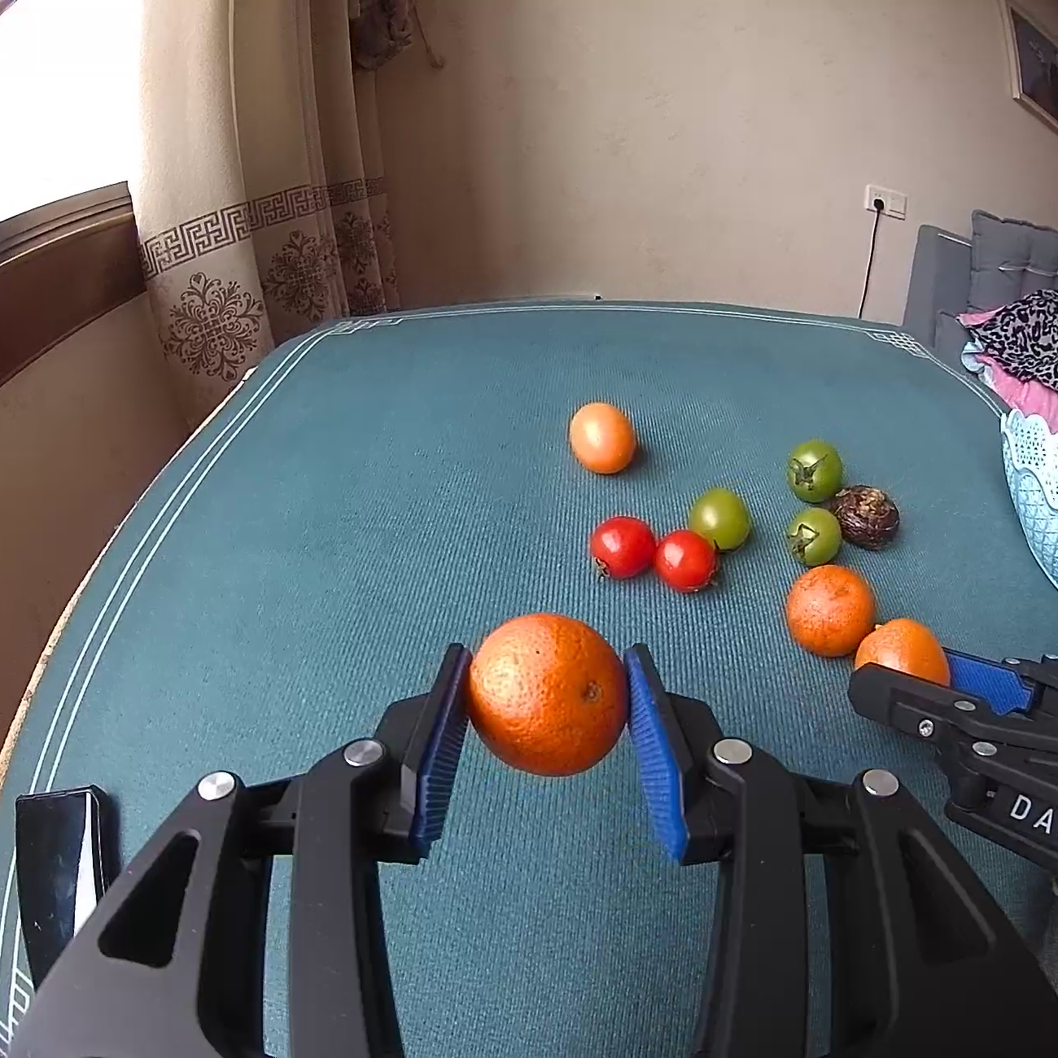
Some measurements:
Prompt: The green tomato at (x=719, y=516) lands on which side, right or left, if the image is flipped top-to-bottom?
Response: right

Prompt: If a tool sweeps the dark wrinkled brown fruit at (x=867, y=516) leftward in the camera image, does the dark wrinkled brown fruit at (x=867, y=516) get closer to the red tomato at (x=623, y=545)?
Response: yes

